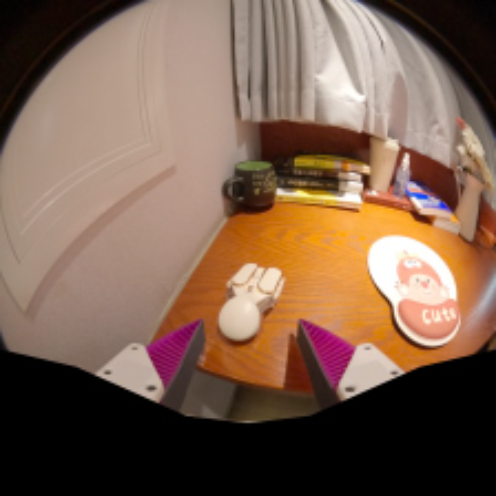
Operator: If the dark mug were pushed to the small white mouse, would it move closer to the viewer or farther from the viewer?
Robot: Closer
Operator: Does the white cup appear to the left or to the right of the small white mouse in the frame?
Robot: Right
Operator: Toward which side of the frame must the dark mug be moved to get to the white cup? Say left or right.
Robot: Right
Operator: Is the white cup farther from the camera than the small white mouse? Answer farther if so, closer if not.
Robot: Farther
